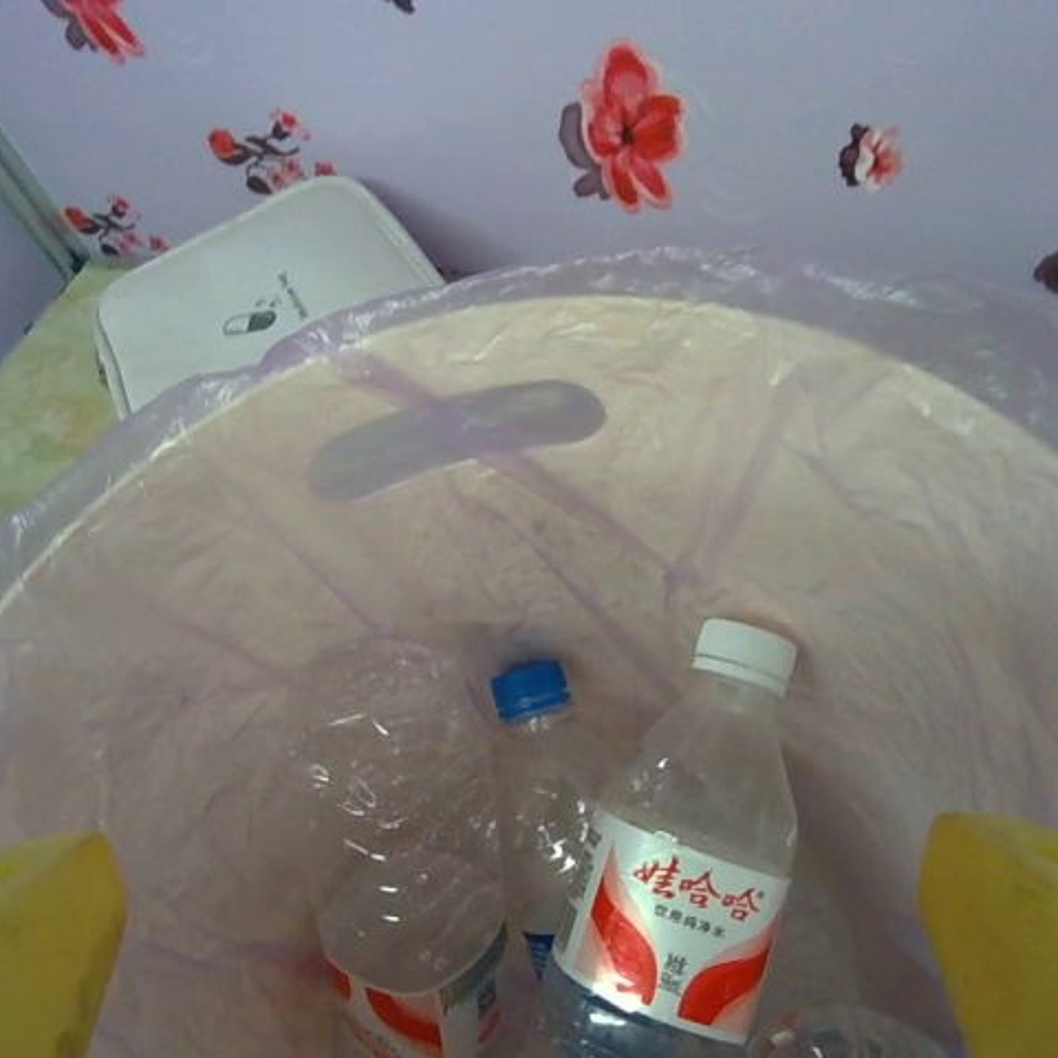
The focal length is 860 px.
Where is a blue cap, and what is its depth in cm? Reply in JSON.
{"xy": [532, 688], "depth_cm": 34.4}
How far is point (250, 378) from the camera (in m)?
0.226
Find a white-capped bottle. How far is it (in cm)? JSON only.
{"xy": [664, 937], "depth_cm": 25.0}
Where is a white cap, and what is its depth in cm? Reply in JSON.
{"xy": [743, 651], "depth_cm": 28.7}
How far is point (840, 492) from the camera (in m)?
0.218
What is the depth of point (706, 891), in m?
0.252
